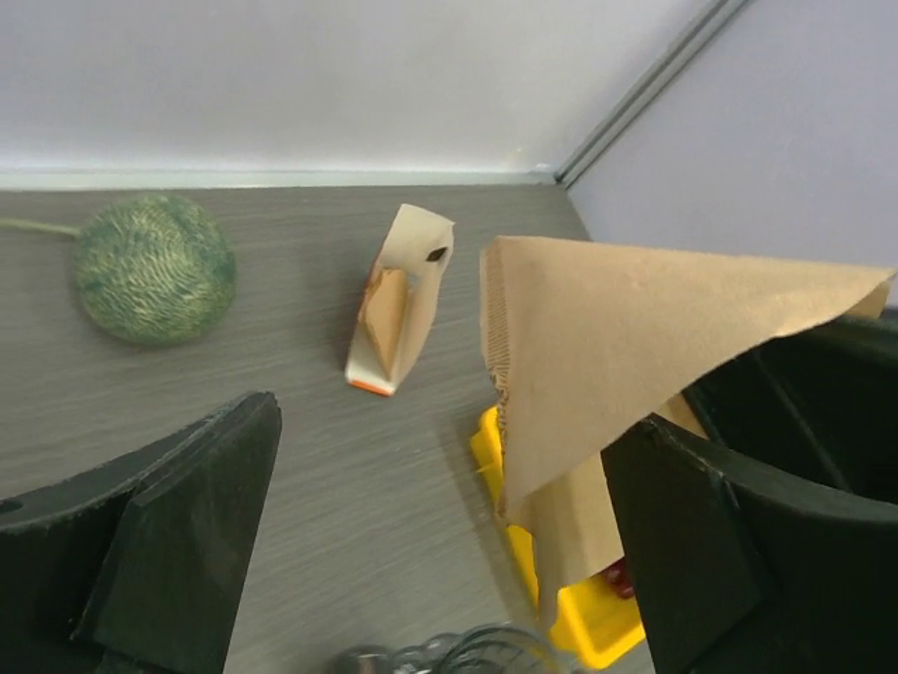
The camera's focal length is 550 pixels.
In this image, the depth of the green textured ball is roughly 39.6 centimeters.
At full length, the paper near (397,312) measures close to 18.5 centimeters.
